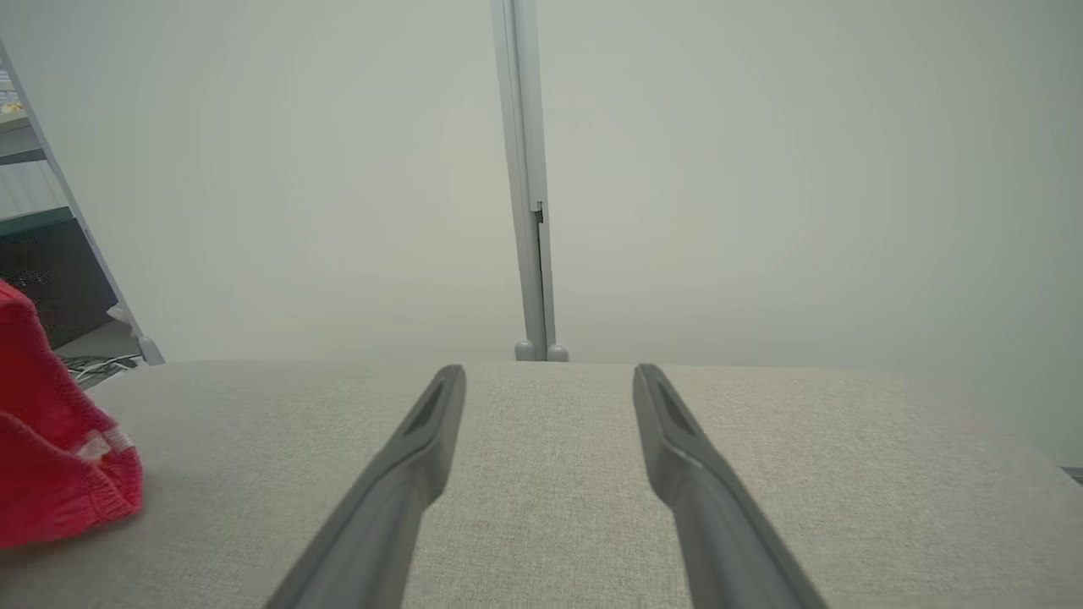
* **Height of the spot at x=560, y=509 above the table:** 0 inches.
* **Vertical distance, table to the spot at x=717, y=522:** 7 inches.
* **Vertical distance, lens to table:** 9 inches.
